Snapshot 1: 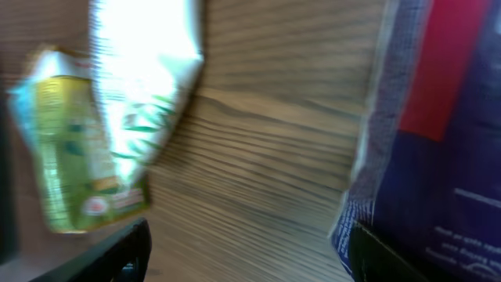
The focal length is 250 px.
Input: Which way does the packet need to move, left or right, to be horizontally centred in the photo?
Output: right
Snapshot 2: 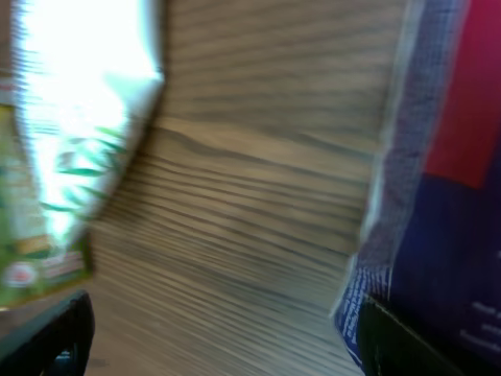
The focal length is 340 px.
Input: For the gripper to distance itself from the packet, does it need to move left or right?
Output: right
